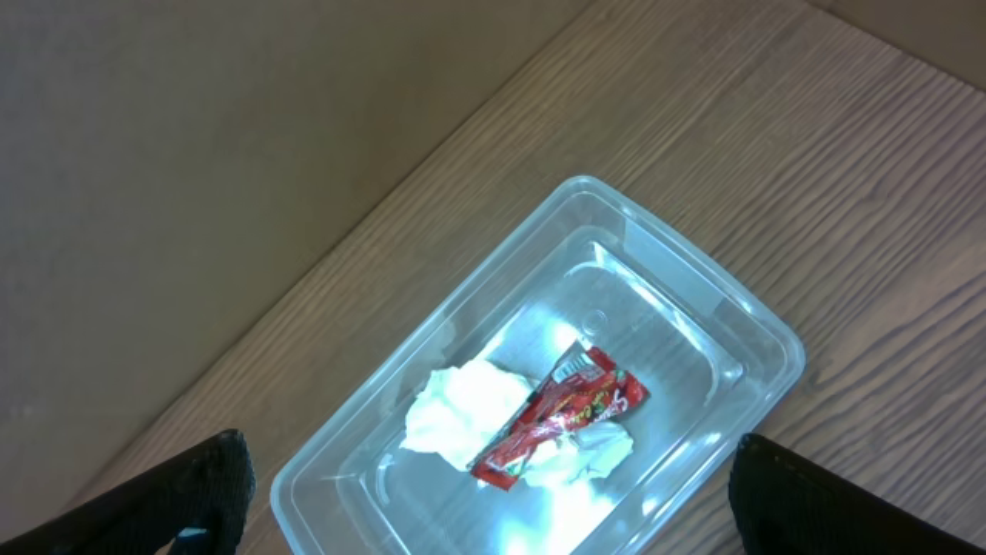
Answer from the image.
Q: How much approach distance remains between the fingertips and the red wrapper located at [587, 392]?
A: 0.223 m.
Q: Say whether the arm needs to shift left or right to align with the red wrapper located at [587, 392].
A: Right.
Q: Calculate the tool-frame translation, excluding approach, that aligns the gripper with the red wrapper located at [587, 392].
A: Right: 0.070 m, then down: 0.156 m.
